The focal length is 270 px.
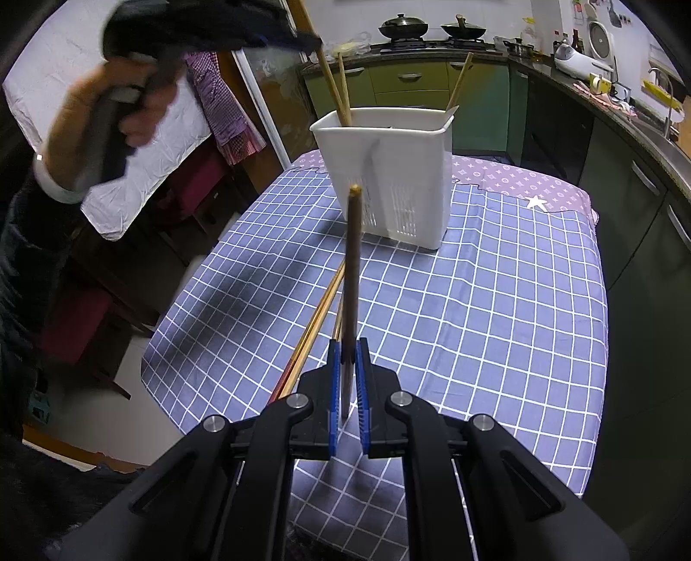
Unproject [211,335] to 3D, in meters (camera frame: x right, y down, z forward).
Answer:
(-0.177, 0.068, 0.324)

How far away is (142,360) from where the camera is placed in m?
0.33

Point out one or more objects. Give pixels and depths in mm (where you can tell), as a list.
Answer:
- white utensil holder (389, 173): 249 mm
- darker chopstick (353, 276)
- checked tablecloth (496, 324): 241 mm

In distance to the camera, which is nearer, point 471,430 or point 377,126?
point 471,430

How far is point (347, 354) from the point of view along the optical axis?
0.370ft

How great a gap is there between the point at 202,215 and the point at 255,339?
130.0 centimetres

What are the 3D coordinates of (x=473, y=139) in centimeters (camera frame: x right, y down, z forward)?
(87.7, -98.2, 143.4)

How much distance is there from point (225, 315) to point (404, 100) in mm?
1630

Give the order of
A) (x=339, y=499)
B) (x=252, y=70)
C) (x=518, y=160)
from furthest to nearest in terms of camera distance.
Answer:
(x=518, y=160) > (x=252, y=70) > (x=339, y=499)

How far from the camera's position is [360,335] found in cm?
27.6

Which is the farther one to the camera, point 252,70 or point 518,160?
point 518,160

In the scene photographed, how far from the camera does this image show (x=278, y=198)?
47.4 cm

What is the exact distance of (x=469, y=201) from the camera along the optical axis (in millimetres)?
347

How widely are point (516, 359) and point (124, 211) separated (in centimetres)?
115.5

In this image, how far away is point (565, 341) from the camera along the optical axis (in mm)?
204

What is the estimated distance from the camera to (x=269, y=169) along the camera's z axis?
1352 millimetres

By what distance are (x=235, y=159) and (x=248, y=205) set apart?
17.28 inches

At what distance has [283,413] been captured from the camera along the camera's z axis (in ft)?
0.24
